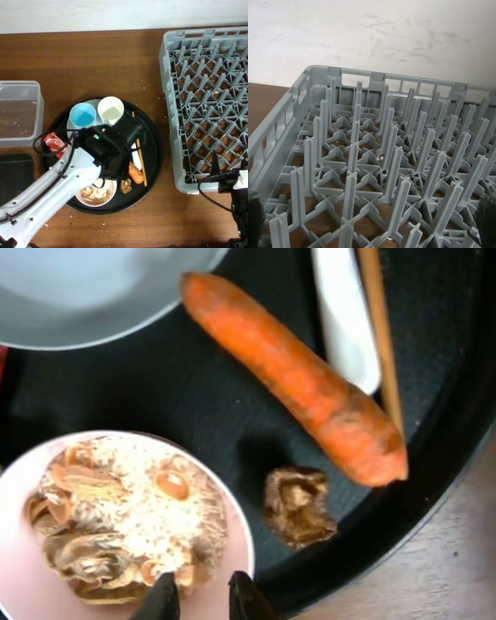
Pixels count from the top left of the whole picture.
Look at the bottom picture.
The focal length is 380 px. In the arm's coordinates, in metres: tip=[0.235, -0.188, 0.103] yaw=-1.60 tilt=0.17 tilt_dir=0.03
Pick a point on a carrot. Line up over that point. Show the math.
Carrot: pixel (300, 369)
Where the gripper would land: (208, 478)
Error right in the image ≈ 0.038 m
Error up in the image ≈ 0.051 m
Image right, in the arm's axes = (cos(yaw), sin(yaw)) = (cos(-1.60), sin(-1.60)) = (-0.029, -1.000)
Image up, in the arm's axes = (-sin(yaw), cos(yaw)) = (1.000, -0.029)
Move = error right * image right + error up * image up = 0.038 * (-0.029, -1.000) + 0.051 * (1.000, -0.029) = (0.050, -0.039) m
New position = tip + move = (0.235, -0.188) + (0.050, -0.039) = (0.285, -0.227) m
Distance to move = sqrt(0.050^2 + (-0.039)^2) = 0.063 m
Lined up before moving (within 0.02 m)? 0.063 >= 0.02, so no
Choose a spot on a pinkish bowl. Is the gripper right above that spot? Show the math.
Pinkish bowl: pixel (11, 586)
Where the gripper would land: (208, 478)
Error right in the image ≈ -0.093 m
Error up in the image ≈ -0.051 m
Image right, in the arm's axes = (cos(yaw), sin(yaw)) = (cos(-1.60), sin(-1.60)) = (-0.029, -1.000)
Image up, in the arm's axes = (-sin(yaw), cos(yaw)) = (1.000, -0.029)
Move = error right * image right + error up * image up = -0.093 * (-0.029, -1.000) + (-0.051) * (1.000, -0.029) = (-0.048, 0.094) m
New position = tip + move = (0.235, -0.188) + (-0.048, 0.094) = (0.187, -0.094) m
Distance to move = sqrt((-0.048)^2 + 0.094^2) = 0.106 m
Lined up (within 0.02 m)? 0.106 >= 0.02, so no
